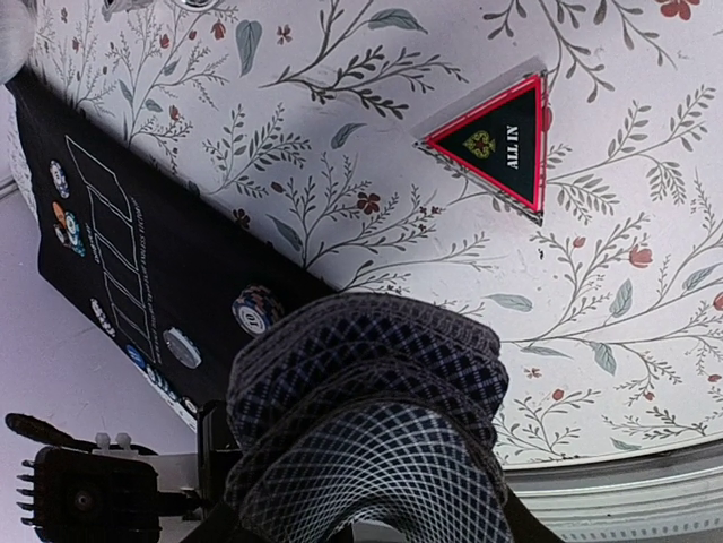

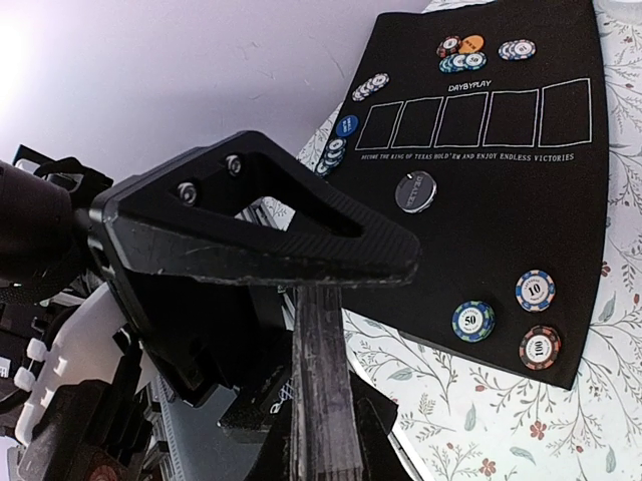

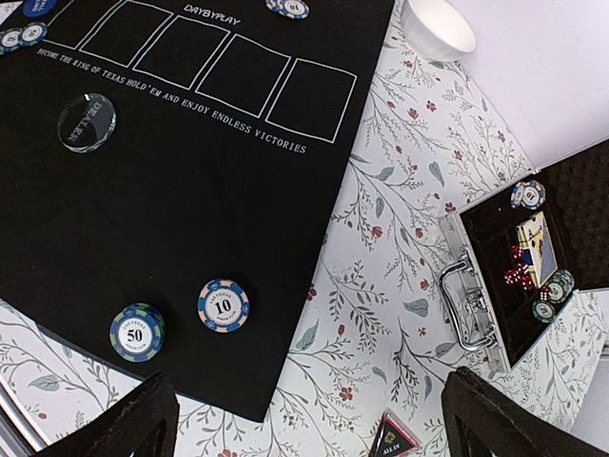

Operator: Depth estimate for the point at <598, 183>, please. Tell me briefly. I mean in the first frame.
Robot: The point at <598, 183> sits 5.7 inches from the camera.
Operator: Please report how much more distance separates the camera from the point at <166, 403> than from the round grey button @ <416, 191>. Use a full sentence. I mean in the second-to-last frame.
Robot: Along the optical axis, the point at <166, 403> is offset behind the round grey button @ <416, 191> by 10.4 inches.
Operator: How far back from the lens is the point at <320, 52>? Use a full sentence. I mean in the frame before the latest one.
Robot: The point at <320, 52> lies at roughly 25.2 inches from the camera.
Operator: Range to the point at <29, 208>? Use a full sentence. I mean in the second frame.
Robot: The distance from the camera to the point at <29, 208> is 4.4 inches.
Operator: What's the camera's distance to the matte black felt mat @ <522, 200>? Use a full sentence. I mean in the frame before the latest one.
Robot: From the lens, the matte black felt mat @ <522, 200> is about 13.4 inches away.
